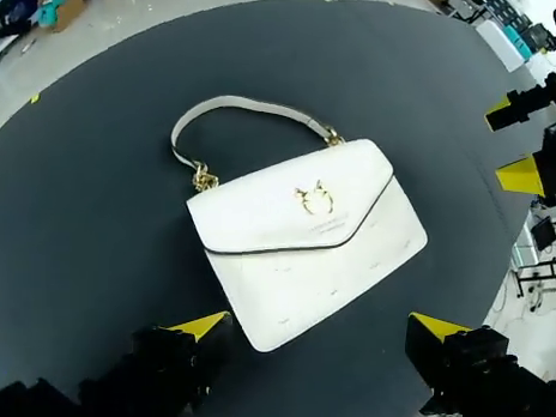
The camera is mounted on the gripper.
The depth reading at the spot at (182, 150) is 25.5cm.
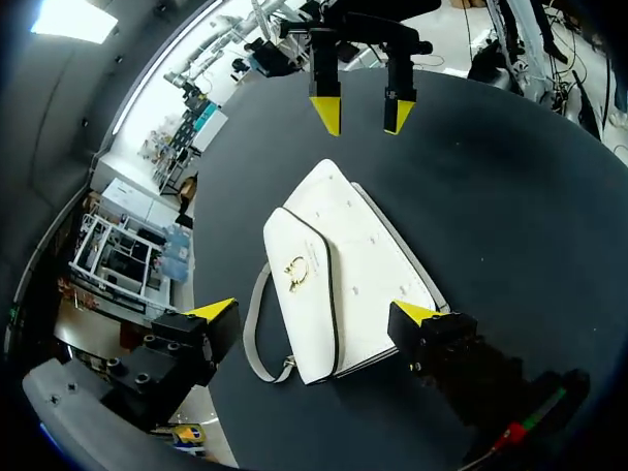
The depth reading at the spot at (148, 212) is 371.3cm.
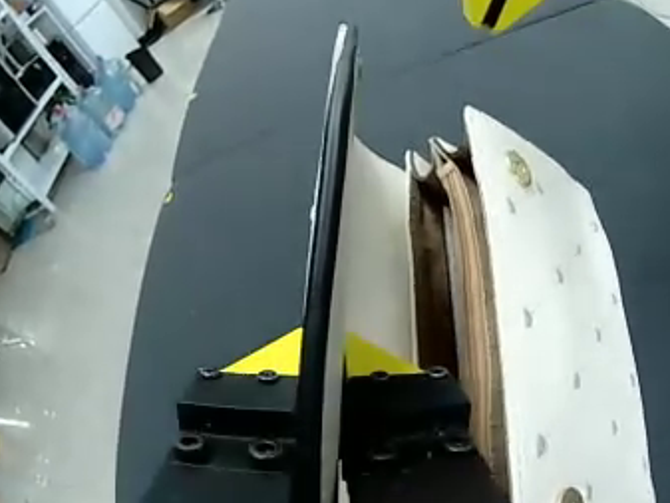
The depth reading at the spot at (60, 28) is 313.2cm.
